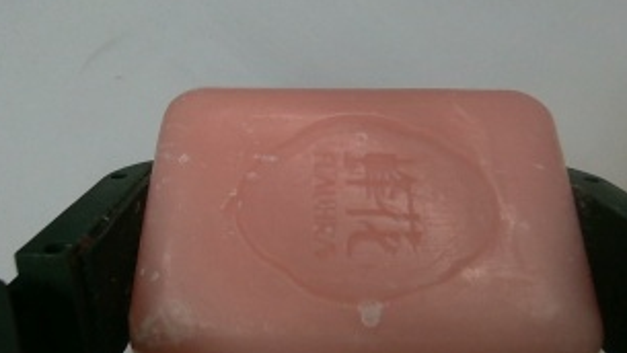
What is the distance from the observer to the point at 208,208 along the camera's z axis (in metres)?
0.075

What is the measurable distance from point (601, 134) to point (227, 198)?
5.68 inches

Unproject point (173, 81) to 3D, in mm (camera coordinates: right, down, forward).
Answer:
(-57, -39, 180)

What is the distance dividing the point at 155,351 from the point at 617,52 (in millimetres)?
193

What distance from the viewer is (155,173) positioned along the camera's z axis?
0.080 metres

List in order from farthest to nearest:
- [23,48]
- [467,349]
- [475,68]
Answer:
[23,48]
[475,68]
[467,349]

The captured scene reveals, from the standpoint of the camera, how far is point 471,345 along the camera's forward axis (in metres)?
0.067

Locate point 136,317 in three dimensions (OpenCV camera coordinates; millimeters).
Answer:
(-27, 22, 69)

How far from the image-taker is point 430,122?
0.264 feet

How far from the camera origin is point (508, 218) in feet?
0.242

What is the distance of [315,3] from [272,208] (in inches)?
5.74

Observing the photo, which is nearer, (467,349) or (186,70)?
(467,349)

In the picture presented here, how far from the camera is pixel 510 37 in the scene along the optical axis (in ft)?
0.590

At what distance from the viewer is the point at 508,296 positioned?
6.9 centimetres

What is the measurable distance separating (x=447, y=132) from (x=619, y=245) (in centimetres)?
3.3

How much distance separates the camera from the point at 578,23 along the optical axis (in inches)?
7.14

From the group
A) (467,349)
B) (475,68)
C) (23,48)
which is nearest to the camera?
(467,349)

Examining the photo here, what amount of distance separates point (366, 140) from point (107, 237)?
0.046 m

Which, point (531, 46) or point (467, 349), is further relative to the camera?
point (531, 46)

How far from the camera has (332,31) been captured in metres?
0.187

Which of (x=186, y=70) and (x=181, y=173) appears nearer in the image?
(x=181, y=173)

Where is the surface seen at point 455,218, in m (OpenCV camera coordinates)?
(0.023, 0.007, 0.073)
